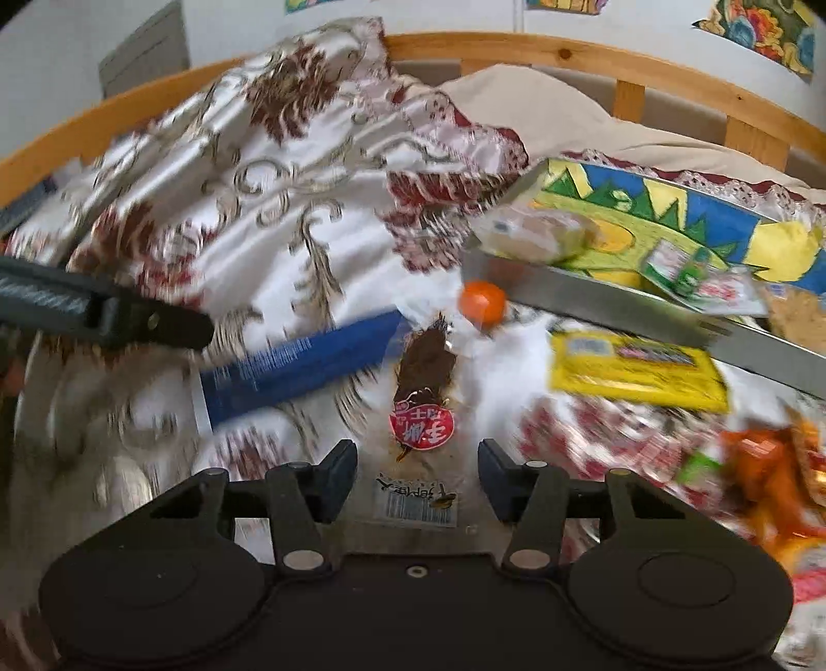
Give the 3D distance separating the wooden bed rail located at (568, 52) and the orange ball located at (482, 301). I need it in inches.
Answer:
19.7
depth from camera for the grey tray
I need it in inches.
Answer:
8.7
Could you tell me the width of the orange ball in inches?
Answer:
1.3
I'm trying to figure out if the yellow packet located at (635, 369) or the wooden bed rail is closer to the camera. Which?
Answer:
yellow packet
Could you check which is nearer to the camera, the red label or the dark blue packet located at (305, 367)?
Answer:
red label
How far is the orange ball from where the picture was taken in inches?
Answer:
9.8
